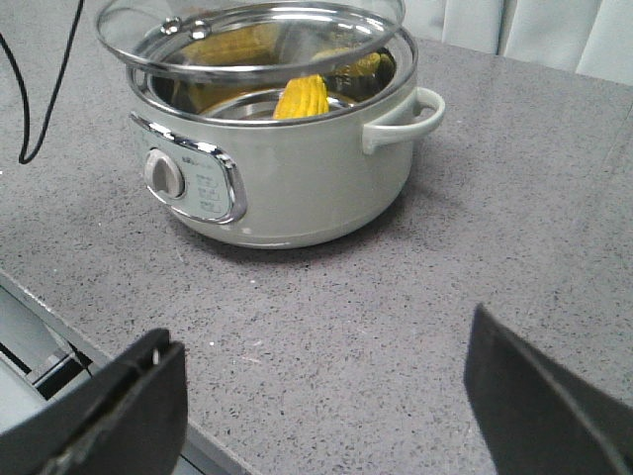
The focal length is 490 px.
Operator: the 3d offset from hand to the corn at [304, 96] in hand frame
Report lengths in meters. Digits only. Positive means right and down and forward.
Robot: -0.014, -0.026, 0.356
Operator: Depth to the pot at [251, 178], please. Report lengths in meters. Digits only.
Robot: 0.347
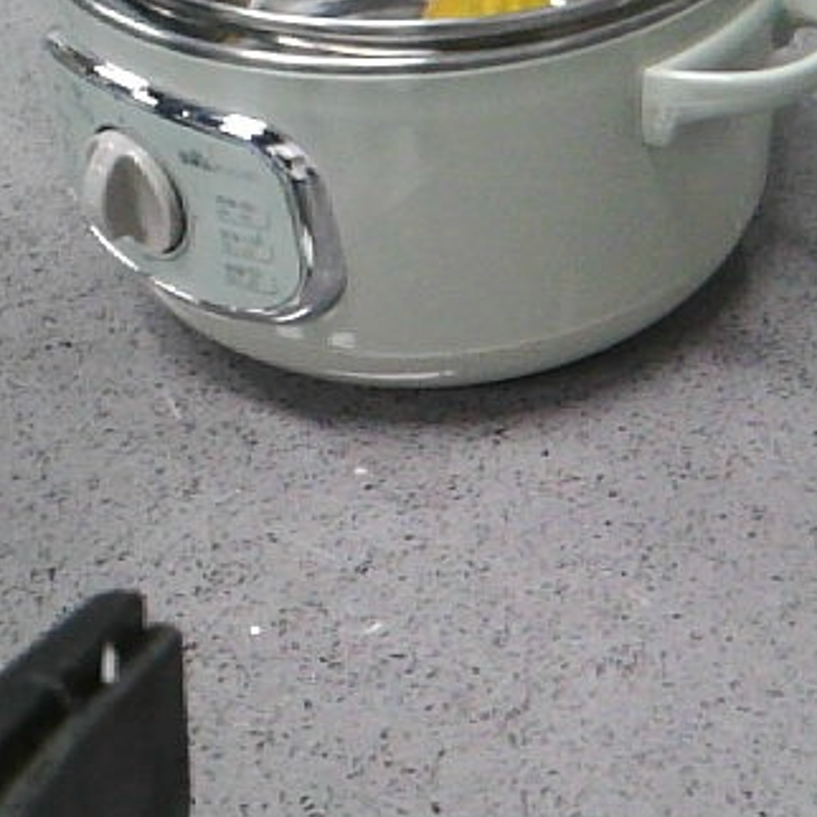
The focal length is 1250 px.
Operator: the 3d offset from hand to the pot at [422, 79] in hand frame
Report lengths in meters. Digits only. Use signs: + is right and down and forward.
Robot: -0.028, -0.018, 0.225
